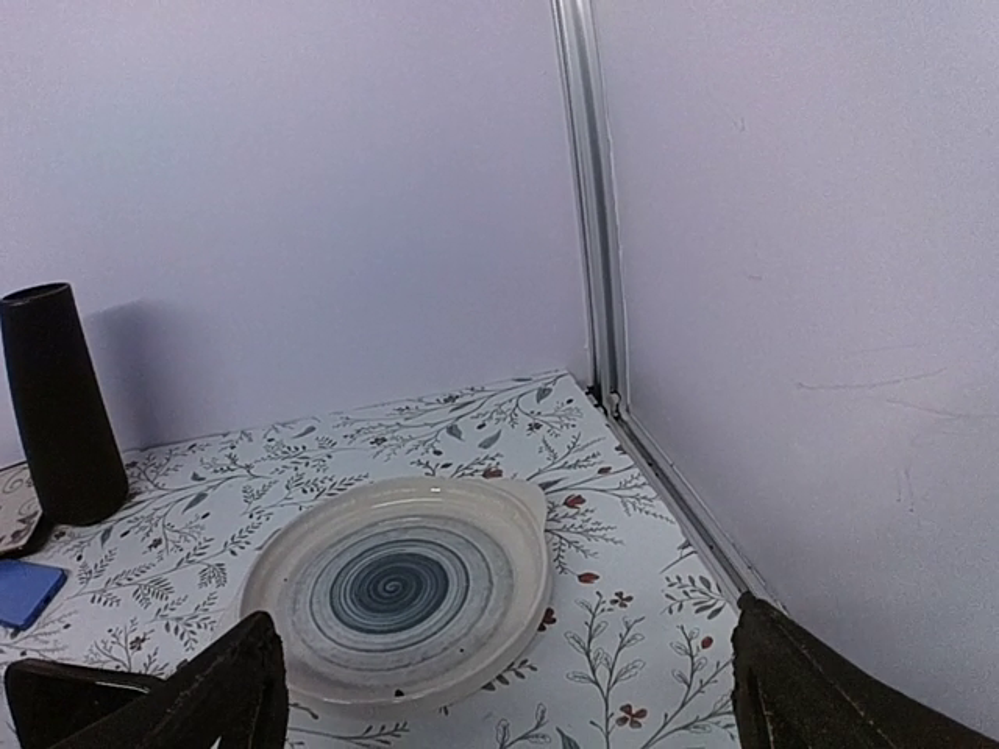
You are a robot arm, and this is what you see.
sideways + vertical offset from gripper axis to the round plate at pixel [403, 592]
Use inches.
To line the gripper up with the round plate at pixel [403, 592] in its own frame, it should move 2.3 inches to the left and 5.9 inches down.
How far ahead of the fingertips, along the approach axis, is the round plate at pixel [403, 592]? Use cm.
Roughly 14.3 centimetres ahead of the tips.
